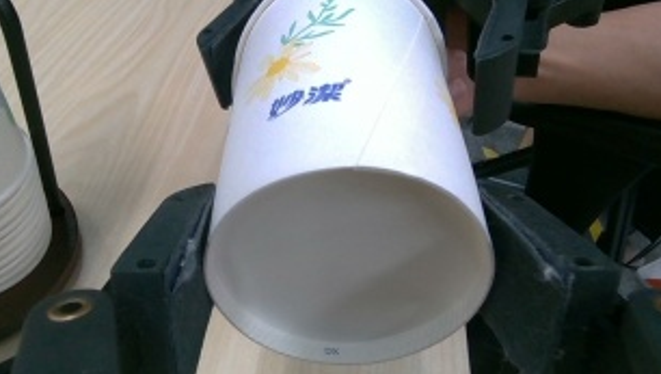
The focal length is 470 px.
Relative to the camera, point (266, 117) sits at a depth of 7.8 cm.
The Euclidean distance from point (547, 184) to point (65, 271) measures 41.7 cm.
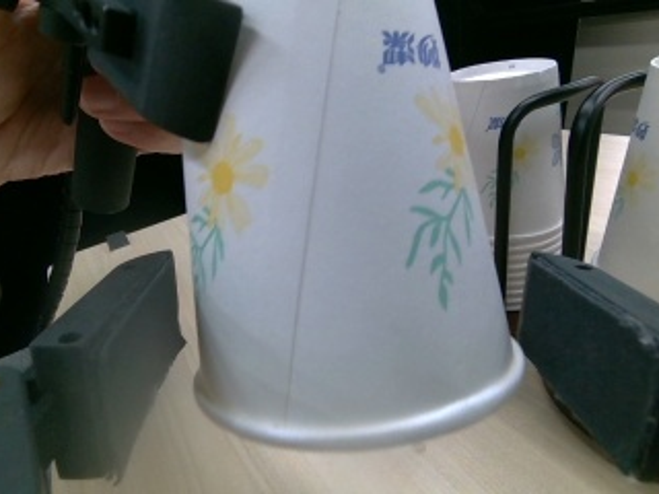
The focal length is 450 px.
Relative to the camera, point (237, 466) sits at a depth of 20.2 cm.
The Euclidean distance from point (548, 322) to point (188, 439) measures 19.1 cm.
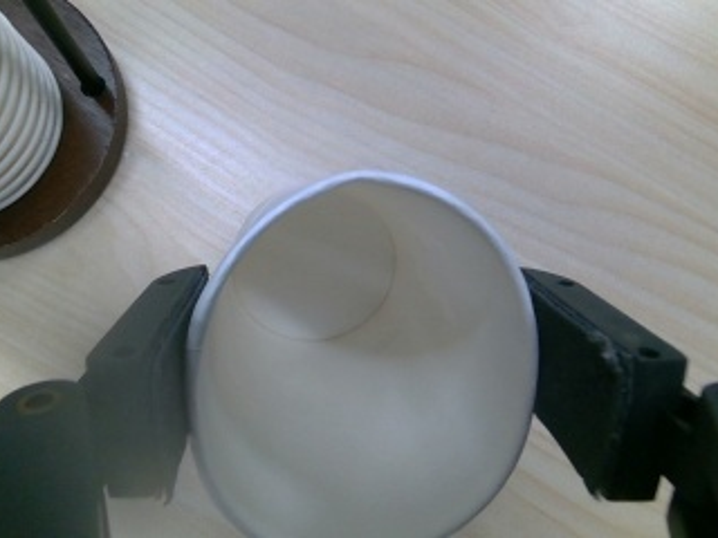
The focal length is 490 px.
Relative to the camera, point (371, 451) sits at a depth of 10.2 cm.
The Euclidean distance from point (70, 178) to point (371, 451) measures 13.5 cm.
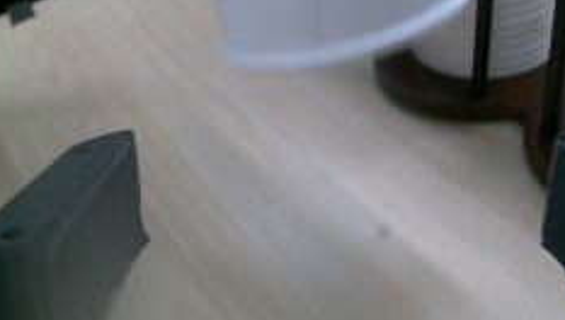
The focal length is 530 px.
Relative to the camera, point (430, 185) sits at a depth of 21.8 cm.
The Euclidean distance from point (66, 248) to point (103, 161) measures 2.0 cm.
